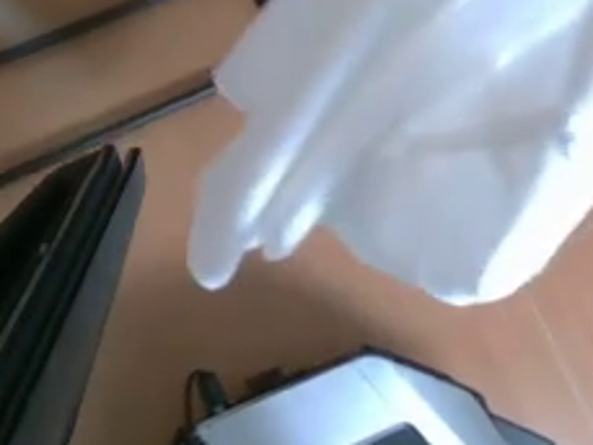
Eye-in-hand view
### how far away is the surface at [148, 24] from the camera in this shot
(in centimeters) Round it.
The depth is 131 cm.

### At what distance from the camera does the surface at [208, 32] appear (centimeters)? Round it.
It's 131 cm away.

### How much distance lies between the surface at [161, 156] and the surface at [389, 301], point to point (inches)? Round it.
Best guess: 16 in.

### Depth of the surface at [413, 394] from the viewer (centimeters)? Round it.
Depth: 103 cm.

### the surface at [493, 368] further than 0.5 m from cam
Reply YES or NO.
YES

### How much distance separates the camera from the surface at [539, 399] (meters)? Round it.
Around 1.31 m.

